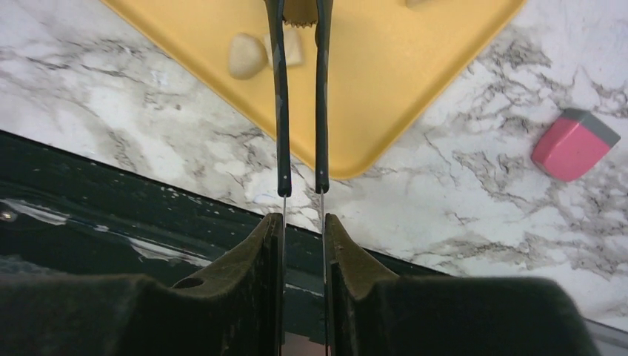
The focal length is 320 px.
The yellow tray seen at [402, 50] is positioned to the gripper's right.
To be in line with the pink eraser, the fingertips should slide 21.6 cm to the right.
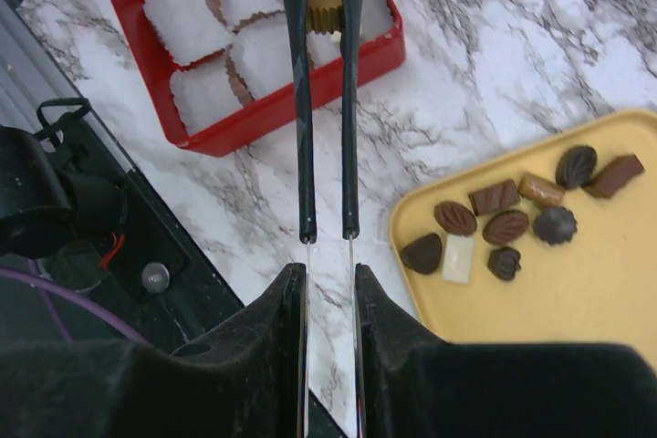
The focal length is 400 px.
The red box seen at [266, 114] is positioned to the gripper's left.
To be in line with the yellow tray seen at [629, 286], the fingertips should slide 22.1 cm to the right.
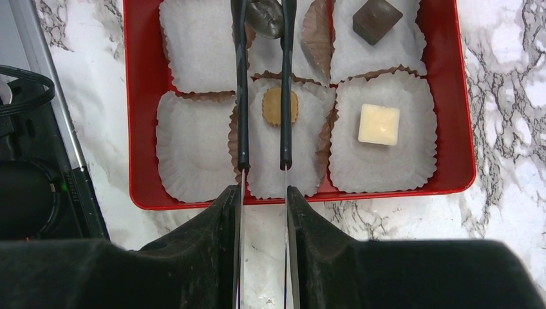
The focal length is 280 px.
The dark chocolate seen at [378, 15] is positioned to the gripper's right.
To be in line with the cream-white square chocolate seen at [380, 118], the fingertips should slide 8.0 cm to the right.
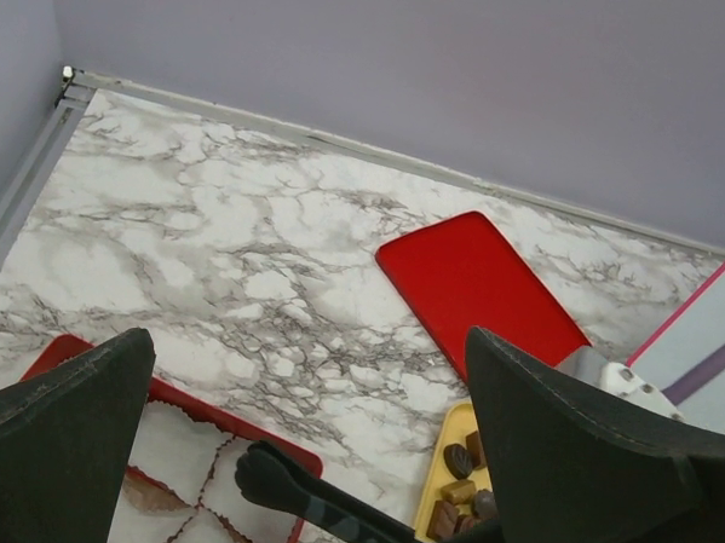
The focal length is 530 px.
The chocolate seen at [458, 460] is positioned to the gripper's right.
